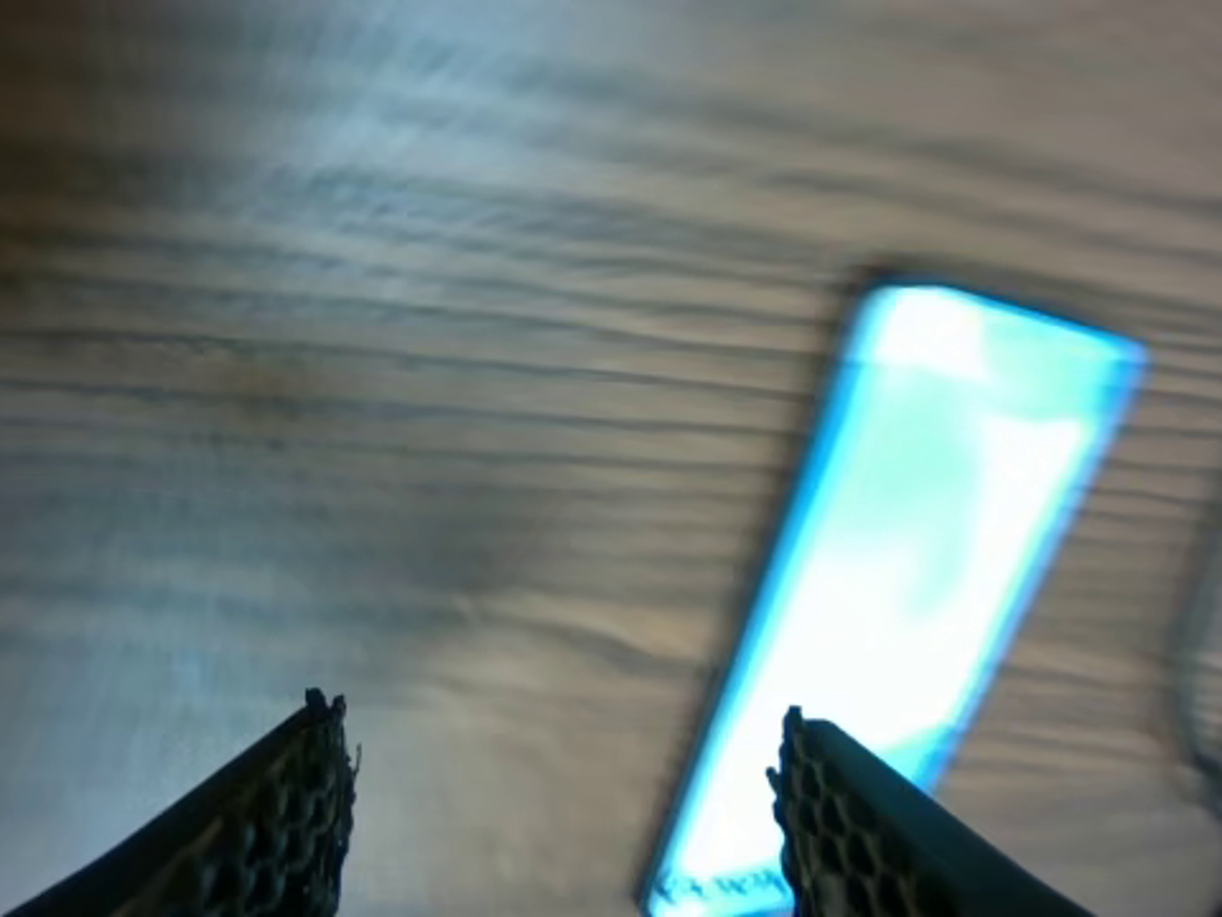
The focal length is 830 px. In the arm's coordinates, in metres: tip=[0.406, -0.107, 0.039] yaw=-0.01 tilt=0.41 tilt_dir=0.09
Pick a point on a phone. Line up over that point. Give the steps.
Phone: at (981, 390)
Where the gripper would land: (450, 556)
Error right in the picture ~ 0.102 m
Error up in the picture ~ 0.019 m
Picture right, in the arm's axes = (cos(yaw), sin(yaw)) = (cos(-0.01), sin(-0.01)) = (1.000, -0.010)
Picture up, in the arm's axes = (-sin(yaw), cos(yaw)) = (0.010, 1.000)
Move = error right * picture right + error up * picture up = 0.102 * (1.000, -0.010) + 0.019 * (0.010, 1.000) = (0.102, 0.018) m
Goal = tip + move = (0.406, -0.107) + (0.102, 0.018) = (0.508, -0.089) m
Distance to move = sqrt(0.102**2 + 0.018**2) = 0.104 m
Lined up before the move (within 0.02 m)? 0.104 >= 0.02, so no
